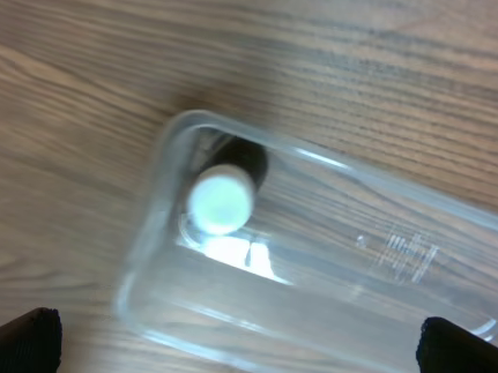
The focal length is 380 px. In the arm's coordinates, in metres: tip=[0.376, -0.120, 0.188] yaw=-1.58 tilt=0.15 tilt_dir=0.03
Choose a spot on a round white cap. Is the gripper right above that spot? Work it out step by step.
Round white cap: at (220, 203)
Going straight down, the gripper lands at: (237, 218)
Error right in the picture ≈ -0.007 m
Error up in the picture ≈ 0.007 m
Picture right, in the arm's axes = (cos(yaw), sin(yaw)) = (cos(-1.58), sin(-1.58)) = (-0.009, -1.000)
Picture up, in the arm's axes = (-sin(yaw), cos(yaw)) = (1.000, -0.009)
Move = error right × picture right + error up × picture up = -0.007 × (-0.009, -1.000) + 0.007 × (1.000, -0.009) = (0.007, 0.007) m
New position = tip + move = (0.376, -0.120) + (0.007, 0.007) = (0.383, -0.113) m
Length of the move = √(0.007² + 0.007²) = 0.010 m
Lined up (within 0.02 m)? 0.010 < 0.02, so yes
